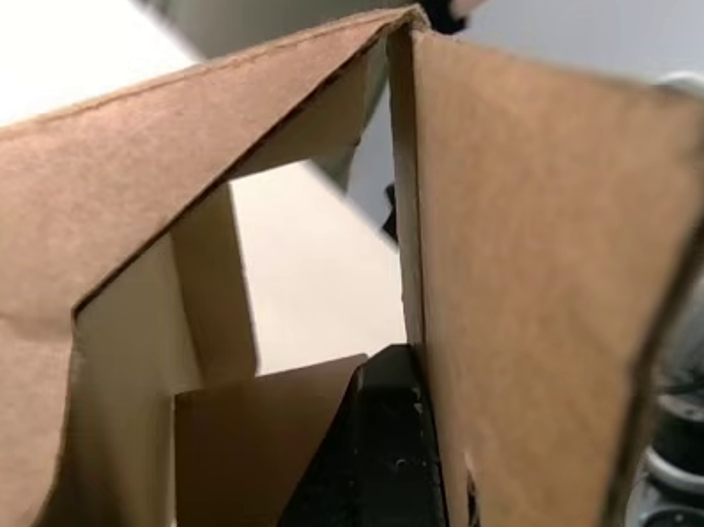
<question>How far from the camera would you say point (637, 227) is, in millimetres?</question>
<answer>That's 40 millimetres.</answer>
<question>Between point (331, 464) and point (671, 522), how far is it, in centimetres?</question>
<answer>It's about 38.9 centimetres.</answer>
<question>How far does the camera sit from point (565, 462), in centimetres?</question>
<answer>Estimated at 4.8 centimetres.</answer>
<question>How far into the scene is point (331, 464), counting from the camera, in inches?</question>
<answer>2.7 inches, roughly.</answer>
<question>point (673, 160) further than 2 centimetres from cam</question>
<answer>Yep</answer>
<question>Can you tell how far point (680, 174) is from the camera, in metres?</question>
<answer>Its depth is about 0.038 metres.</answer>
